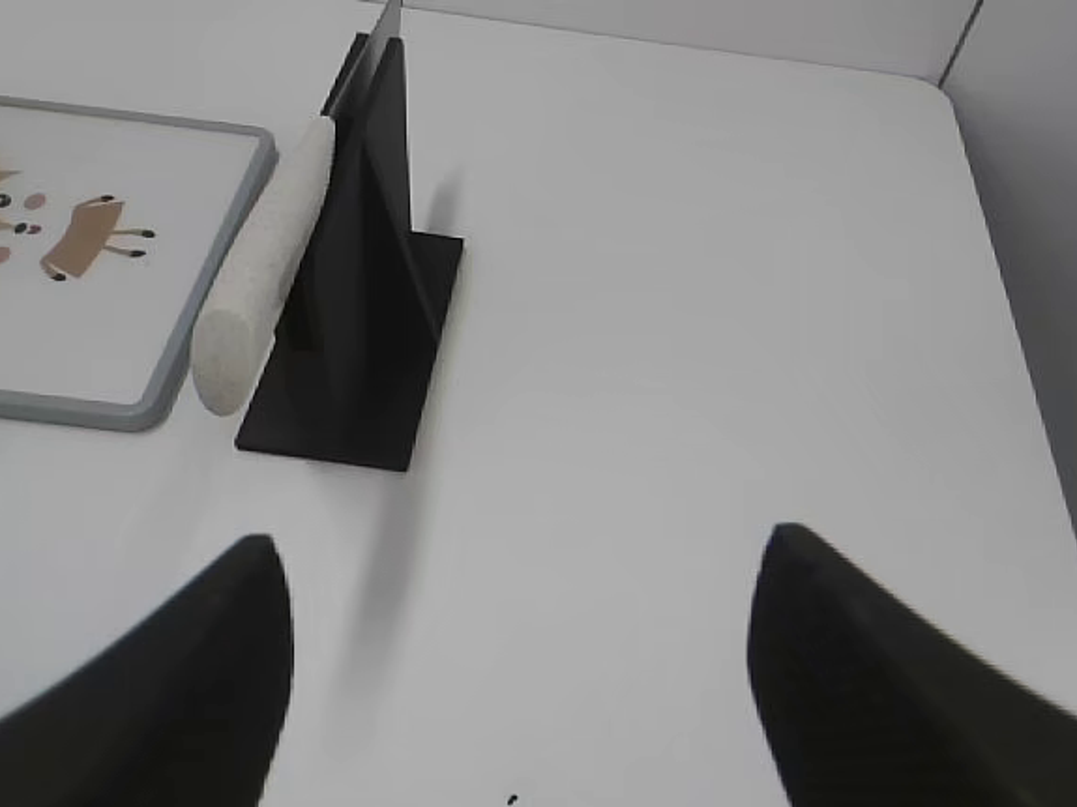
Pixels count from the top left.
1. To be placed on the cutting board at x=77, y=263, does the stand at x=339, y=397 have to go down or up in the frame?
up
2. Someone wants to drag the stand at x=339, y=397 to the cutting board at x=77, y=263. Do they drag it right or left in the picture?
left
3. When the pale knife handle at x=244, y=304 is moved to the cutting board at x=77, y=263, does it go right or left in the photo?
left
